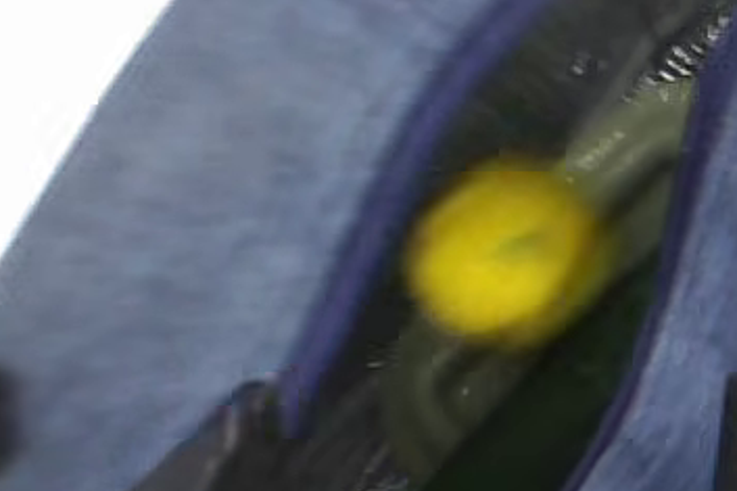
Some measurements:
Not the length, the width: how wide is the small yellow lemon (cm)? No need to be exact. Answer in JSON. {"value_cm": 3}
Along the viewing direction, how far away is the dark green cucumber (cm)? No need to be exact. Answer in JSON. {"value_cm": 16}
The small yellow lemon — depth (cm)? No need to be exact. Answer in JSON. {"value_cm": 15}
